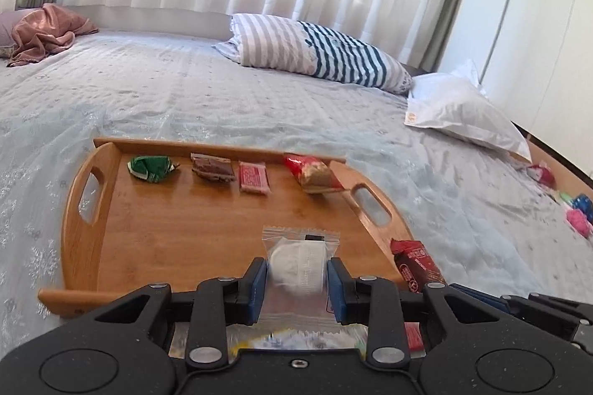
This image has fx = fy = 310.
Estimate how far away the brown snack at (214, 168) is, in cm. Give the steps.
True size ≈ 5.2 cm
Edge pixels: (192, 165), (234, 172)
Size in the image = √((234 - 192)² + (172 - 165)²) = 43 px
Depth = focal length × true size / size in the image = 310 × 5.2 / 43 = 37.5 cm
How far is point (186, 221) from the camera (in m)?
0.295
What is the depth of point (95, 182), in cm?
29.0
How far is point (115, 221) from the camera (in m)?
0.262
